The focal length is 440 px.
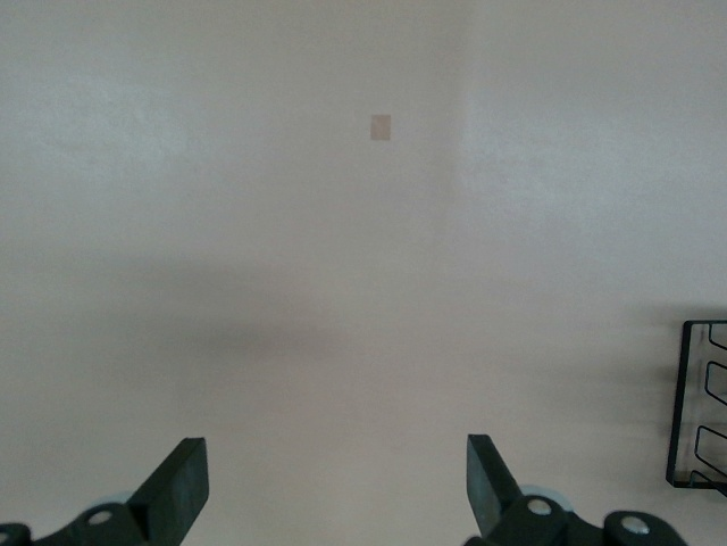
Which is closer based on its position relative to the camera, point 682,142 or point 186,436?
point 682,142

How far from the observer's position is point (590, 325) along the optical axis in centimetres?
56.5

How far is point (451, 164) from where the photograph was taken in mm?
538

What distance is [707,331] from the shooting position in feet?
1.85

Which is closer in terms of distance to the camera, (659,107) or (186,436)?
(659,107)

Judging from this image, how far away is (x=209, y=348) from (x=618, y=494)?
1.929 feet

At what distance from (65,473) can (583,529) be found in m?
0.72

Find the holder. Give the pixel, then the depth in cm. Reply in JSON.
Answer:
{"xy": [684, 408], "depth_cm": 57.8}

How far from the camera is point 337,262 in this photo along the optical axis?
558mm

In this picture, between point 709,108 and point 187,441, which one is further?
point 709,108

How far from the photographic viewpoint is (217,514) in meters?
0.61

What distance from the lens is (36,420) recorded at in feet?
1.96

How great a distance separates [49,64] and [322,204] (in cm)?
36.9

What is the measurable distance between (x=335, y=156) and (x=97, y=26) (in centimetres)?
32.3

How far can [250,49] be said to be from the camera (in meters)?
0.52

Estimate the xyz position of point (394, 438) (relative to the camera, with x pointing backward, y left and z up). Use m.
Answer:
(-0.591, -0.037, -0.215)

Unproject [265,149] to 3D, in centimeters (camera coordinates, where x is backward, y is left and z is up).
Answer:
(-54.0, 12.5, 15.8)

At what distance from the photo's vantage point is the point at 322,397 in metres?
0.58
